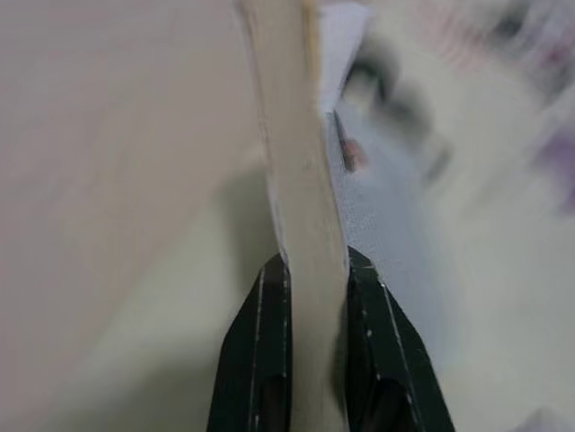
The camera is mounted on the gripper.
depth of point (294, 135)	9 centimetres
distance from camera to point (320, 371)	8 centimetres
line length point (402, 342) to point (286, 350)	2 centimetres
